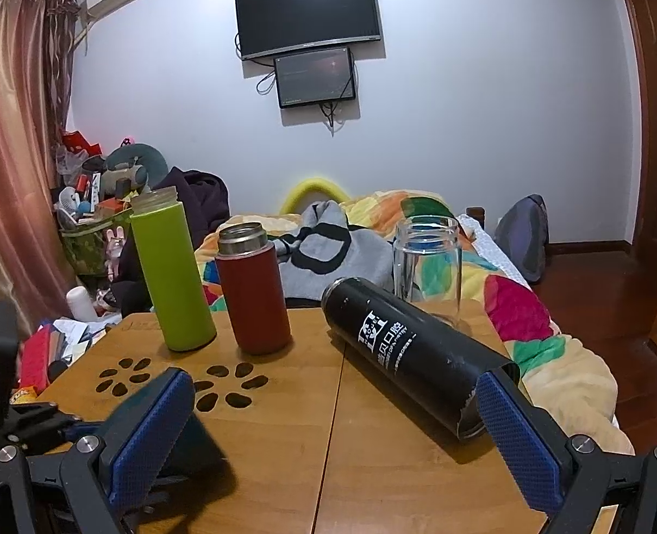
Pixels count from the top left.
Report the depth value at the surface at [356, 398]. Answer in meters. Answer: 0.259
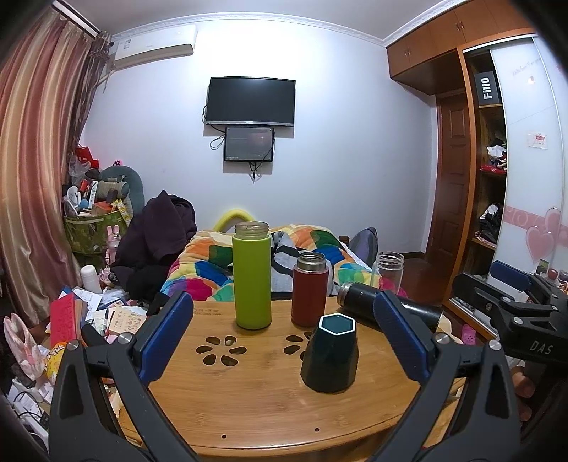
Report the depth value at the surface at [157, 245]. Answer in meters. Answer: 0.860
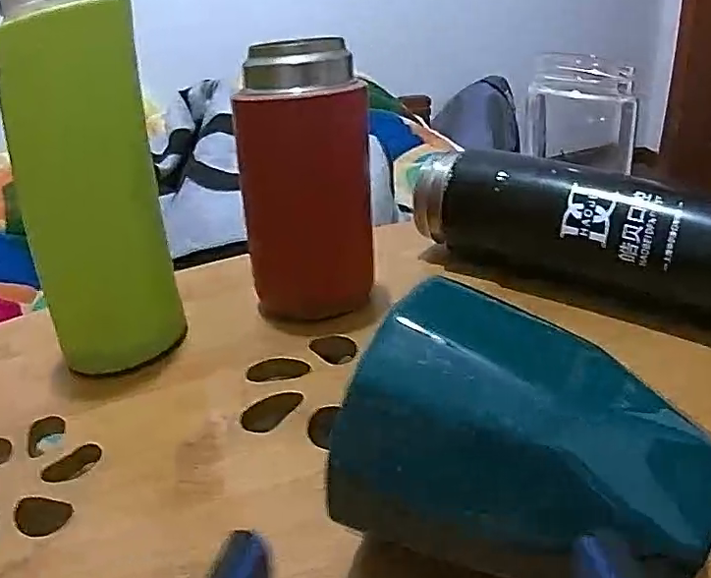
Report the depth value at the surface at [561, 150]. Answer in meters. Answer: 0.327
